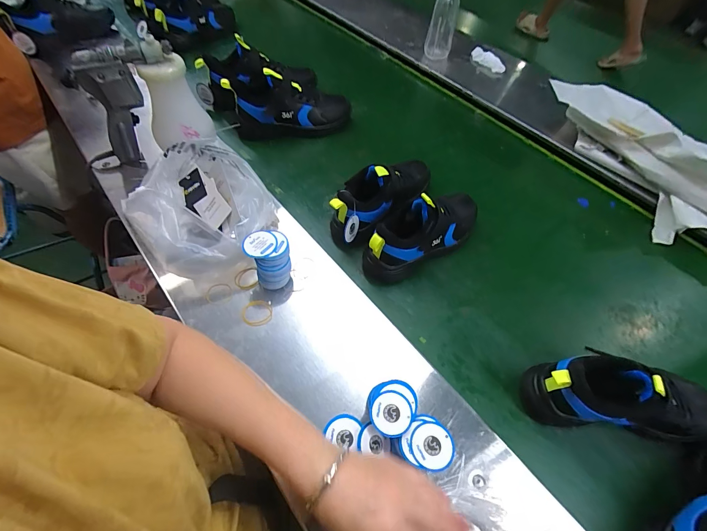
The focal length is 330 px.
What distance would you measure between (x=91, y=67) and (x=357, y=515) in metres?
0.673

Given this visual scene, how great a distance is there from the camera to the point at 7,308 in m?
0.195

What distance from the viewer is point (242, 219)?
1.643 feet

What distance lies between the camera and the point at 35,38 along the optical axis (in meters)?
0.765

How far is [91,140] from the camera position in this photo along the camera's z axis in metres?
0.746

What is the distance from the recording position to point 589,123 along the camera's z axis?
66.4cm

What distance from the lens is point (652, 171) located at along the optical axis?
0.606 metres

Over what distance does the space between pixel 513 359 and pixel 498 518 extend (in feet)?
0.671

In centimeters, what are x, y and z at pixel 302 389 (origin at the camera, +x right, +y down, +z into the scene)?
(-6.8, 16.4, 43.2)

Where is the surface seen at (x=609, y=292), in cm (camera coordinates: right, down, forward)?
(43.0, 4.6, 54.9)

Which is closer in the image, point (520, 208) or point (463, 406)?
point (463, 406)

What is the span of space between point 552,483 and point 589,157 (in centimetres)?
60.4

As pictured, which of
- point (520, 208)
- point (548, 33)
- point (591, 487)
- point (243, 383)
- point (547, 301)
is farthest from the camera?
point (548, 33)

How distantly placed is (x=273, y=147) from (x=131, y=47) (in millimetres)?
295

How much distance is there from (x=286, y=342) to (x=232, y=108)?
621 millimetres

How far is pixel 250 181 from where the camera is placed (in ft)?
1.763

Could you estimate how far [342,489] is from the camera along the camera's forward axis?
28.4 centimetres

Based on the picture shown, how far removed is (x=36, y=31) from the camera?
751 mm

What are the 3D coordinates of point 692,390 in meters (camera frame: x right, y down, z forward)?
(0.456, 0.168, 0.441)

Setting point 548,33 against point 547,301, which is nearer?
point 547,301

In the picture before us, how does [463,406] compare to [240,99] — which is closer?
[463,406]

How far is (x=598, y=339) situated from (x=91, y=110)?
1072mm

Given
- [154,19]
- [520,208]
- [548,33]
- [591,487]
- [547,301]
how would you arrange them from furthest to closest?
[548,33], [154,19], [520,208], [547,301], [591,487]
